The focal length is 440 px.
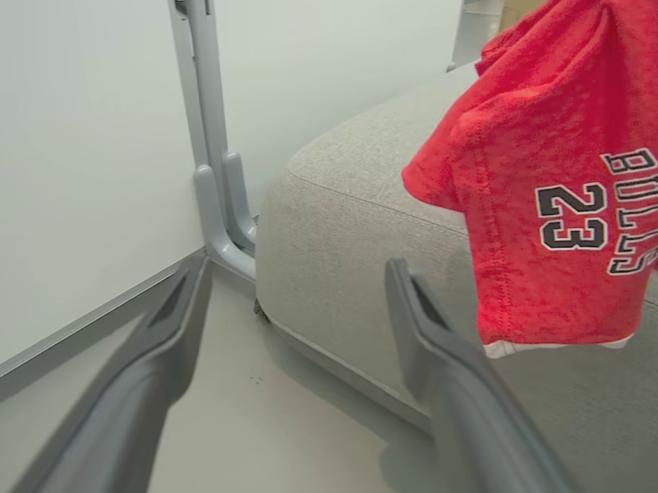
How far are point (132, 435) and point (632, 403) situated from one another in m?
0.423

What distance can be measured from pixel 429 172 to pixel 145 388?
248mm

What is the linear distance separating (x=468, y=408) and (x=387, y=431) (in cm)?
60.6

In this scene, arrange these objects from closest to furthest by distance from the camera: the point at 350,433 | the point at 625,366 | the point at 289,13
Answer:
the point at 625,366, the point at 350,433, the point at 289,13

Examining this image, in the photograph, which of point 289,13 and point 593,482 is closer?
point 593,482

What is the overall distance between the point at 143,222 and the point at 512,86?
2.094ft

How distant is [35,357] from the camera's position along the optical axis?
70.2 cm

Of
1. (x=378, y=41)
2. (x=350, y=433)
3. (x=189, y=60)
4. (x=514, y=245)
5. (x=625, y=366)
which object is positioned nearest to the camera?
(x=514, y=245)

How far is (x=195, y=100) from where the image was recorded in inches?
29.19

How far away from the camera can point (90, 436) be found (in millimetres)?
61

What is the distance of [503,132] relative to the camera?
253 mm

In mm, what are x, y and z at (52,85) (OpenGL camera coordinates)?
(-364, 215, -546)

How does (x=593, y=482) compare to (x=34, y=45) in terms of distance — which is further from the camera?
(x=34, y=45)

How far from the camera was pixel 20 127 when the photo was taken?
20.96 inches

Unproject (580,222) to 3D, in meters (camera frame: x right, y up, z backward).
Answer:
(0.139, 0.013, -0.251)

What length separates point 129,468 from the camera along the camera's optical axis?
0.205 ft

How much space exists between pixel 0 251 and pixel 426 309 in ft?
2.173

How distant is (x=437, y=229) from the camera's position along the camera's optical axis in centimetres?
44.7

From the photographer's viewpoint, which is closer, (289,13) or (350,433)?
(350,433)

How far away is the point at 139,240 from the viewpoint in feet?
2.425

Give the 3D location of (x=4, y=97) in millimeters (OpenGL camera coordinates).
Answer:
(-403, 188, -507)

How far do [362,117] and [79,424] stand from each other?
0.638 meters

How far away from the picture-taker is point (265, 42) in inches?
32.08
